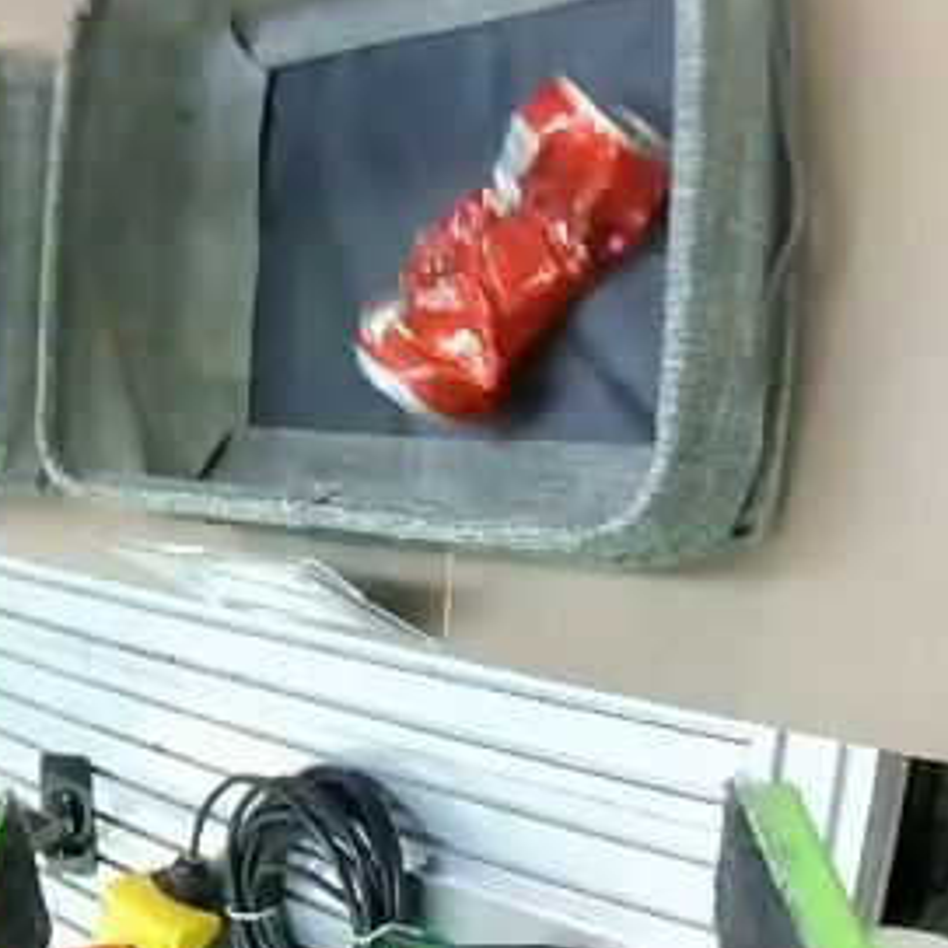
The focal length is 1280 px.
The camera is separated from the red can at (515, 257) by 41.6 cm.
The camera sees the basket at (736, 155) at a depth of 34.8 cm.
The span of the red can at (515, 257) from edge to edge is 5.1 cm.
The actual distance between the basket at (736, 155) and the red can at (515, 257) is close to 9.0 cm.
